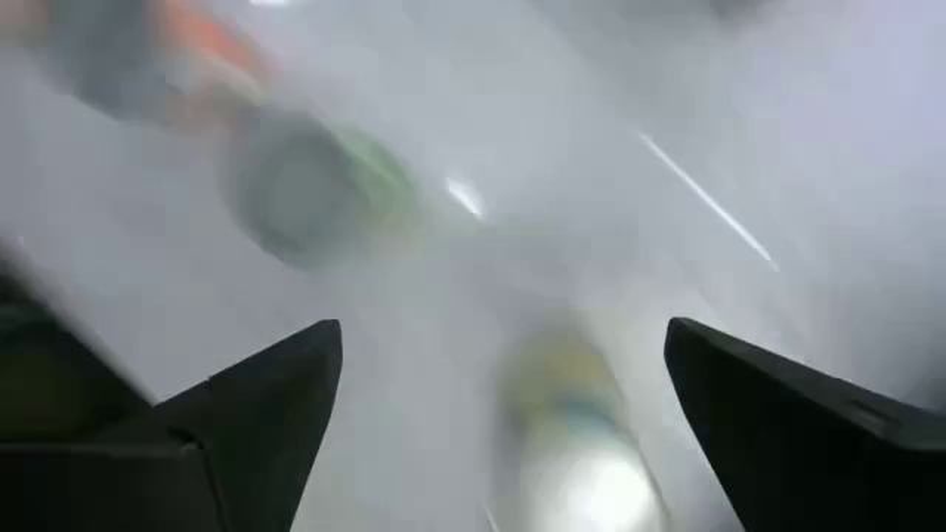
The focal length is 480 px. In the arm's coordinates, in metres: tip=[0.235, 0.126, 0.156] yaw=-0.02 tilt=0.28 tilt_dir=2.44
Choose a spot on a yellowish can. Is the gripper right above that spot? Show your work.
Yellowish can: pixel (569, 429)
Going straight down, the gripper lands at: (552, 246)
Error right in the picture ≈ 0.014 m
Error up in the picture ≈ -0.109 m
Picture right, in the arm's axes = (cos(yaw), sin(yaw)) = (cos(-0.02), sin(-0.02)) = (1.000, -0.020)
Picture up, in the arm's axes = (-sin(yaw), cos(yaw)) = (0.020, 1.000)
Move = error right · picture right + error up · picture up = 0.014 · (1.000, -0.020) + (-0.109) · (0.020, 1.000) = (0.012, -0.109) m
Goal = tip + move = (0.235, 0.126) + (0.012, -0.109) = (0.247, 0.017) m
Length of the move = √(0.012² + (-0.109)²) = 0.110 m
Lined up (within 0.02 m)? 0.110 ≥ 0.02, so no
